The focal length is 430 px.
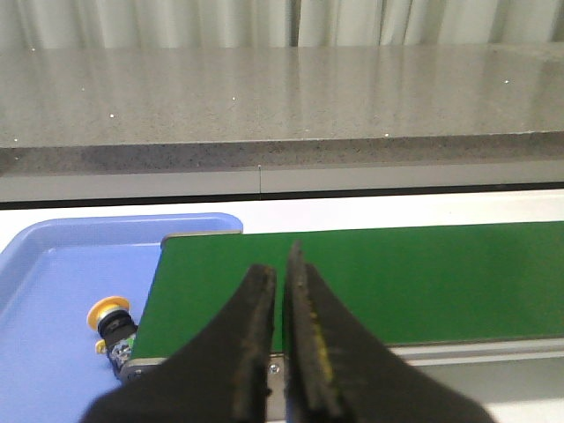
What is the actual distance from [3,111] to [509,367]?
0.763m

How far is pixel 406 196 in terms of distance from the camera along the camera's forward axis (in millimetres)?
640

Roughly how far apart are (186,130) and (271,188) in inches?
5.82

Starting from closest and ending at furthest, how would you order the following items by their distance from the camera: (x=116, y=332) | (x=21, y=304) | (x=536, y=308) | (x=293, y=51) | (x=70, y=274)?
(x=536, y=308) < (x=116, y=332) < (x=21, y=304) < (x=70, y=274) < (x=293, y=51)

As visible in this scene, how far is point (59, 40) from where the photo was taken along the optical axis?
3.599ft

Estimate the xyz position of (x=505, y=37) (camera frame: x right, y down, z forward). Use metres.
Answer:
(0.605, -0.420, 1.185)

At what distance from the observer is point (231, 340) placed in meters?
0.077

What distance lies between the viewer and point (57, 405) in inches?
13.66

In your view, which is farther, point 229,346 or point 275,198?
point 275,198

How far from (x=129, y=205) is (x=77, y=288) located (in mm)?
182

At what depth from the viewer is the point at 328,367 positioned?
0.224 feet

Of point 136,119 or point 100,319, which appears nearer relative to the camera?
point 100,319

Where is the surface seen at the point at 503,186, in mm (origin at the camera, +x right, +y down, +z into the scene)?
(334, -8, 658)

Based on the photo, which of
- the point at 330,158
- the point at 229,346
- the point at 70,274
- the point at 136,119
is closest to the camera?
the point at 229,346

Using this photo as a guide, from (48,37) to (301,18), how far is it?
634mm

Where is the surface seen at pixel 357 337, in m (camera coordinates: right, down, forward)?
(0.013, 0.026, 0.078)

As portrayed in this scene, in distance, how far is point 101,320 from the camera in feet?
1.279

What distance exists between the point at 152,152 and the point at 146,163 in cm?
1.9

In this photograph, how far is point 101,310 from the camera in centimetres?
39.8

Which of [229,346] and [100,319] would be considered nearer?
[229,346]

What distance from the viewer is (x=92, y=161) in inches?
23.22

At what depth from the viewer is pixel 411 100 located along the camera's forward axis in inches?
29.19

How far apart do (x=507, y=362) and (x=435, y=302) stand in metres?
0.065
